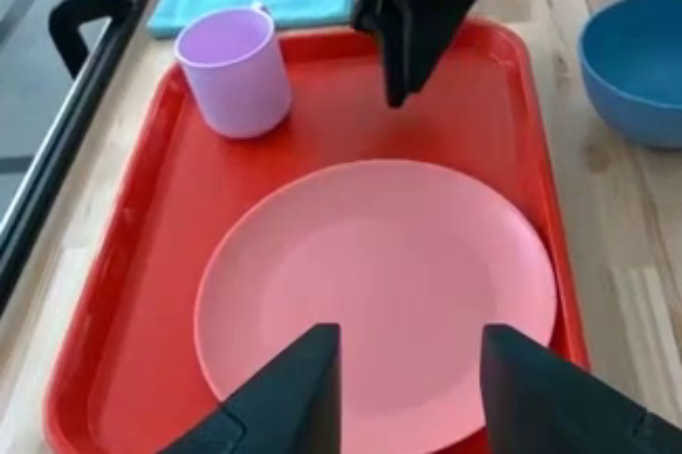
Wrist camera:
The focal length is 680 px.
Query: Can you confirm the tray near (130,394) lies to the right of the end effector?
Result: No.
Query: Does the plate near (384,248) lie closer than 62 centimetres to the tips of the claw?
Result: Yes.
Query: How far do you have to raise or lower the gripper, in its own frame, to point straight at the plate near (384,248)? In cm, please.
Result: Down 12.2 centimetres.
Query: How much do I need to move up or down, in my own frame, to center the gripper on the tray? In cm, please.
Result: Down 20.1 centimetres.
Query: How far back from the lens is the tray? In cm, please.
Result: 46.3 centimetres.
